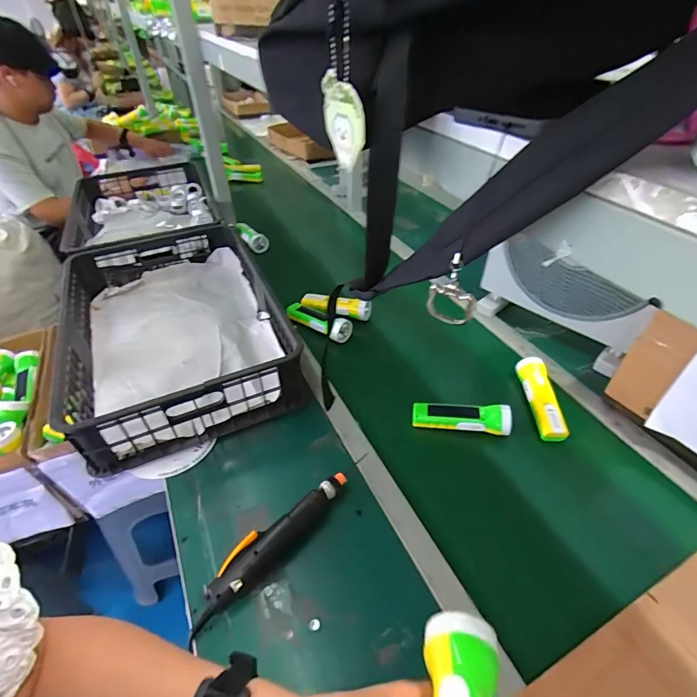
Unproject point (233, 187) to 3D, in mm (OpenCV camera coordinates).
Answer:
(-450, -632, 1619)

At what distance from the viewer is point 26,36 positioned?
111.7 cm

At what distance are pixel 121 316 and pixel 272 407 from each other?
497mm

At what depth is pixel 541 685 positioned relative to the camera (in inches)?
18.85

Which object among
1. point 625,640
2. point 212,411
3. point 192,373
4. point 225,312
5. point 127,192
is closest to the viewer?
point 625,640

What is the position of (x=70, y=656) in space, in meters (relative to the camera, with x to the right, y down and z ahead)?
(-0.195, 0.216, 0.290)

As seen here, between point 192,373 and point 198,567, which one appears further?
point 192,373

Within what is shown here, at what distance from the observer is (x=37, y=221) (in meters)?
1.43

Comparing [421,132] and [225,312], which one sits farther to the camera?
[225,312]

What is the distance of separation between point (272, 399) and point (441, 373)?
46.0 centimetres

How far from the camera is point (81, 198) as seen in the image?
1325mm

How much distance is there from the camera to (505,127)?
265 mm

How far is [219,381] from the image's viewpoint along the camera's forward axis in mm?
676

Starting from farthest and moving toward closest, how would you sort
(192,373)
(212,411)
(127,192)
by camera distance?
(127,192), (192,373), (212,411)

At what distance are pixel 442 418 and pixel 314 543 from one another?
307mm

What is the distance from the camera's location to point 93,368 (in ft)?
2.84

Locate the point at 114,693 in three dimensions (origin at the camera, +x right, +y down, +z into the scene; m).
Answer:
(-0.156, 0.230, 0.276)

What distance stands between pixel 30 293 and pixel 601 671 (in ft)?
5.23

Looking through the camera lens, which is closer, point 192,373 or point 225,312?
point 192,373

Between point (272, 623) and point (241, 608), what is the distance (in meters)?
0.05

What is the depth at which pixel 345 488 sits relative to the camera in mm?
671

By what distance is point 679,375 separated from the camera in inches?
25.36

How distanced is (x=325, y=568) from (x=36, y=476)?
0.59 m
